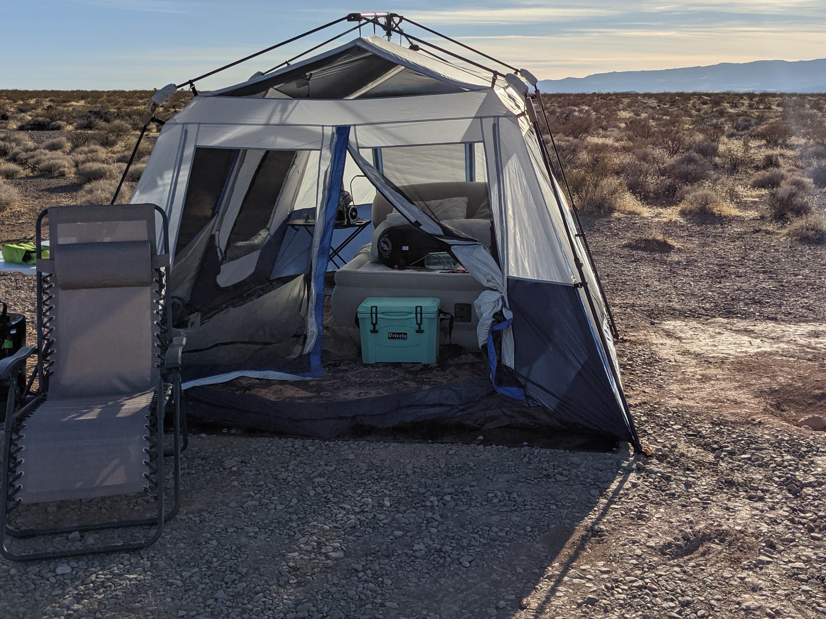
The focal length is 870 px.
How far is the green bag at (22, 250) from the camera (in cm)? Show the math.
Opposite edges: (1, 253), (49, 251)
Physical size ≈ 33.9 cm
Size in pixels = sqrt((49 - 1)^2 + (253 - 251)^2) = 48 px
Distance from the camera = focal length * physical size / size in pixels = 870 * 33.9 / 48 = 614.4 cm
